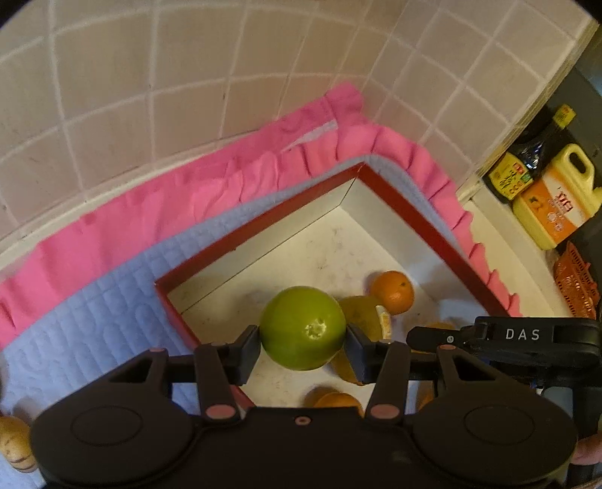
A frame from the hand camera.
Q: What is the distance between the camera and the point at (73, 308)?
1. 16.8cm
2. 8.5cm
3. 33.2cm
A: 1
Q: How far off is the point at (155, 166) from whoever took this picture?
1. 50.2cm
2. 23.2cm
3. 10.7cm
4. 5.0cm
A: 2
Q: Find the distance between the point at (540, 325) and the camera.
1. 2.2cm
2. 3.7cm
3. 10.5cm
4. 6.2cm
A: 3
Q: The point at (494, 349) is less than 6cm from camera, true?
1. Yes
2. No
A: 2
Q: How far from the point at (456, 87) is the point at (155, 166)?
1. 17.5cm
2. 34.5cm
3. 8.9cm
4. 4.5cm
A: 2
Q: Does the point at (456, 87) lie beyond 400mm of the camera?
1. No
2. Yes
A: 1
